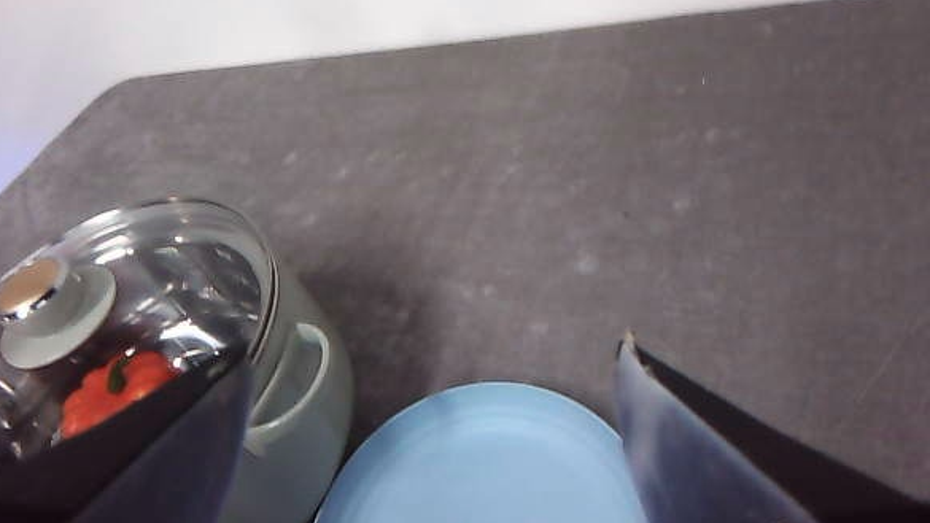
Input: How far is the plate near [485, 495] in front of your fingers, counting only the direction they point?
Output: 8.9 in along the approach axis.
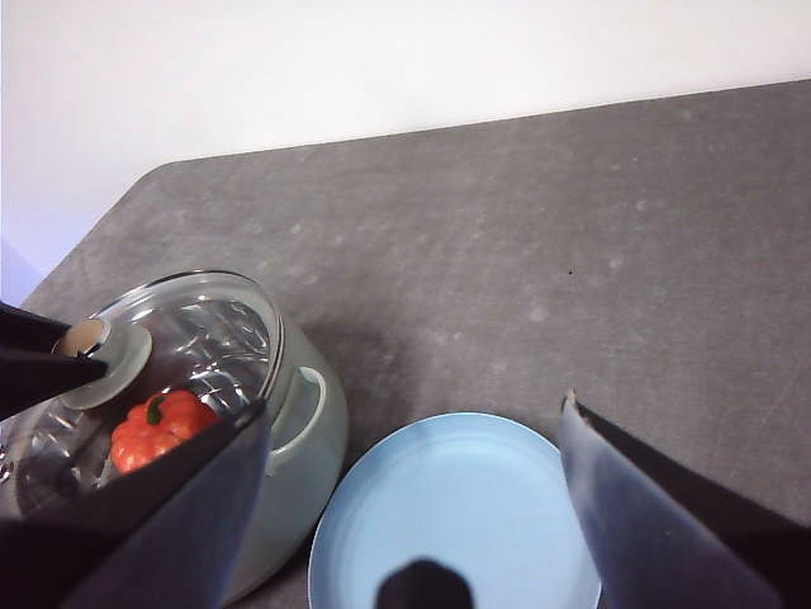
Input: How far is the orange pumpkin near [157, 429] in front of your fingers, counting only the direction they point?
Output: 9.8 in along the approach axis.
